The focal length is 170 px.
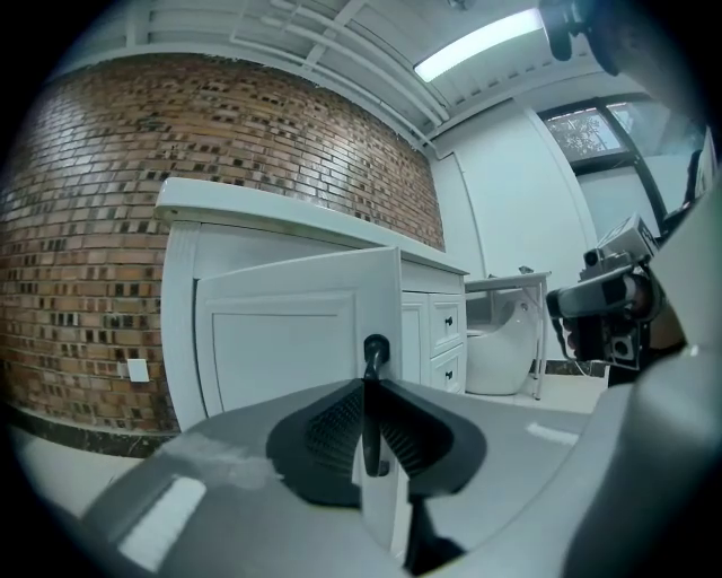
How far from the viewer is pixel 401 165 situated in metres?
1.366

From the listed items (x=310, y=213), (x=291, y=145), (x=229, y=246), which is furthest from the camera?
(x=291, y=145)

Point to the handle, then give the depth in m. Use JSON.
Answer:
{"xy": [372, 351], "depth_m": 0.112}

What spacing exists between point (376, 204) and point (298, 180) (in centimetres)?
53.8

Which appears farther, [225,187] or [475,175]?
[475,175]

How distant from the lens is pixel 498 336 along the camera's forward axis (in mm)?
834

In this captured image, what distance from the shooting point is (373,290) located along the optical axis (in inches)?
4.66

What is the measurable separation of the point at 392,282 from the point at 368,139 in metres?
1.623

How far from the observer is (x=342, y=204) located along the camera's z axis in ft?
3.053

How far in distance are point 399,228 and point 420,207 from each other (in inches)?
18.32

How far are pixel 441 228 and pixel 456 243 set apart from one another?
0.237 metres

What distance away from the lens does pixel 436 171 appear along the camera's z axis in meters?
1.705

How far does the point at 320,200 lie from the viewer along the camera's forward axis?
33.44 inches

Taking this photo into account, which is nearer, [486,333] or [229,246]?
[229,246]

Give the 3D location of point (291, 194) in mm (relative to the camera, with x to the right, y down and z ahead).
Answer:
(-365, -486, 753)

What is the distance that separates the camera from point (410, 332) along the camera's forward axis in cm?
47.7

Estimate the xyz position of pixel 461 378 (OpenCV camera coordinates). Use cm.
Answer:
(46.7, 42.0, 69.8)

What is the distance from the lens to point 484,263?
134.0 centimetres

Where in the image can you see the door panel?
(281, 339)
